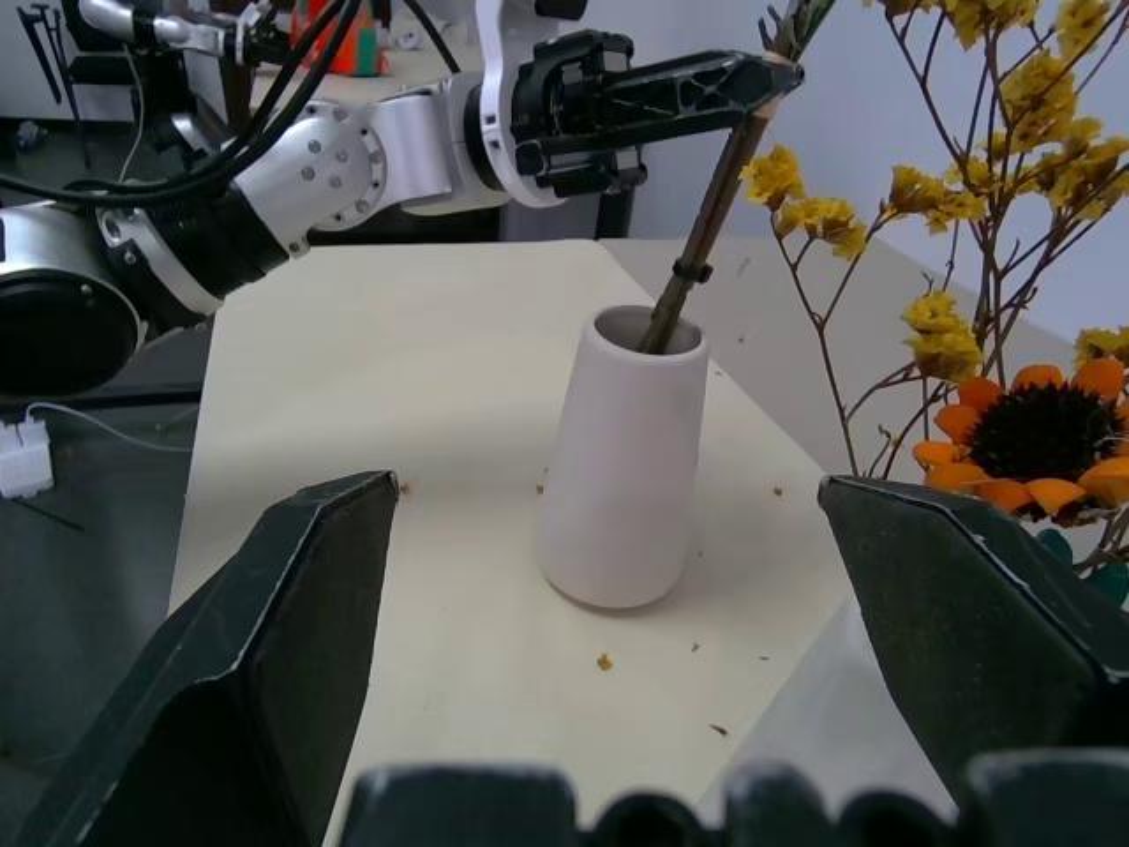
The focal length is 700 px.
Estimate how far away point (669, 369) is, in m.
0.291
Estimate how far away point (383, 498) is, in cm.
9.6
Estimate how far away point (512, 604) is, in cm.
35.4
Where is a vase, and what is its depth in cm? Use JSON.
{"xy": [613, 521], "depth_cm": 32.1}
